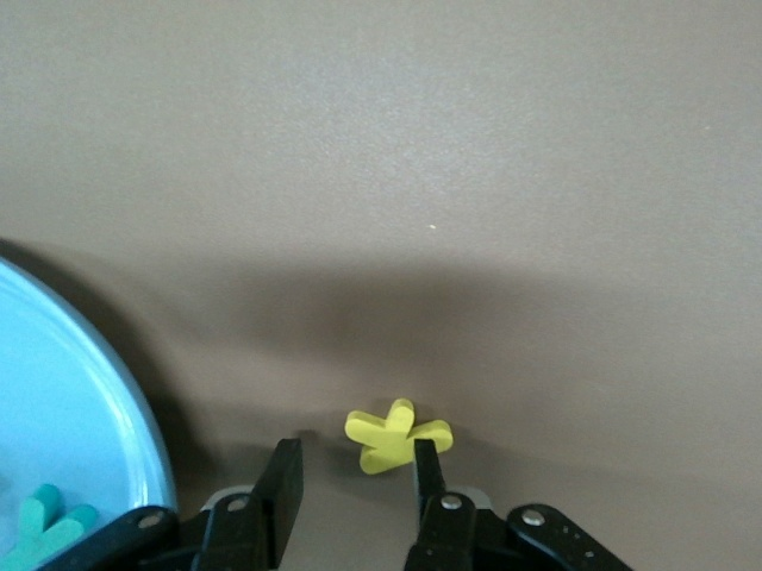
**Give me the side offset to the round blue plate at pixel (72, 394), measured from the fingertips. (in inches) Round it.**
left 4 in

